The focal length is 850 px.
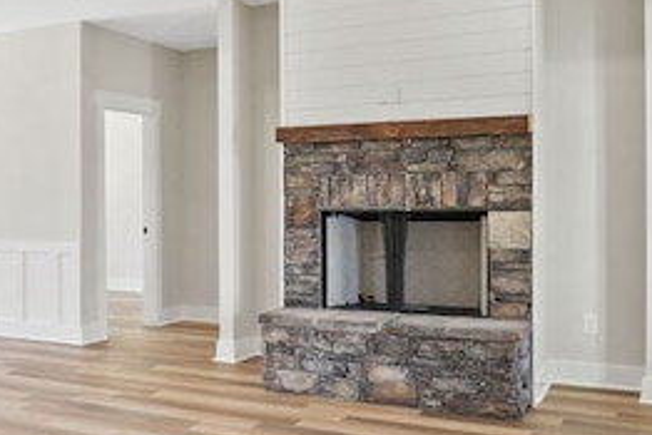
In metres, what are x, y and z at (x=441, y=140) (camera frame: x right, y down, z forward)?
(0.66, -0.47, 5.34)

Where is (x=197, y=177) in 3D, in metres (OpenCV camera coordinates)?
(-1.26, -0.39, 8.14)

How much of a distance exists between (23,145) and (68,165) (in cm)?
54

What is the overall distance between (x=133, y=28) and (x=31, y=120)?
1.18 metres

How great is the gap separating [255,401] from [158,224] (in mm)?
3249

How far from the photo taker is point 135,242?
1069 centimetres

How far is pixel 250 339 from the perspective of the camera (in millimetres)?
6330

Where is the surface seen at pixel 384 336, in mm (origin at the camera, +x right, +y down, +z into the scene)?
(294, 665, 4952)

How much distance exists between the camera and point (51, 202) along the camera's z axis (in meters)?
6.75

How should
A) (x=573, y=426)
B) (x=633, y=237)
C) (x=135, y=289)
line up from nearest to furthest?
(x=573, y=426) → (x=633, y=237) → (x=135, y=289)

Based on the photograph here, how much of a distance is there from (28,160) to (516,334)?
164 inches

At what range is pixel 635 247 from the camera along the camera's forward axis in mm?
5605

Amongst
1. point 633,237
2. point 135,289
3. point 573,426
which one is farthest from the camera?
point 135,289

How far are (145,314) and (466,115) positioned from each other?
3.94 metres

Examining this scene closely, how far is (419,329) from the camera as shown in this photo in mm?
4914

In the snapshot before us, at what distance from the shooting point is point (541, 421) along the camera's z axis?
15.7ft

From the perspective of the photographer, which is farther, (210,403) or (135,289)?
(135,289)

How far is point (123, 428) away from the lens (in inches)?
166

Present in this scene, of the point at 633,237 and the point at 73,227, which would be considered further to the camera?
the point at 73,227

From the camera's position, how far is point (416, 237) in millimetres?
5762

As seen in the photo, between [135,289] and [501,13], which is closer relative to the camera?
[501,13]

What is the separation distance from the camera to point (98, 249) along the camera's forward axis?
22.6 ft

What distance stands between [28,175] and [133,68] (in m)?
1.38
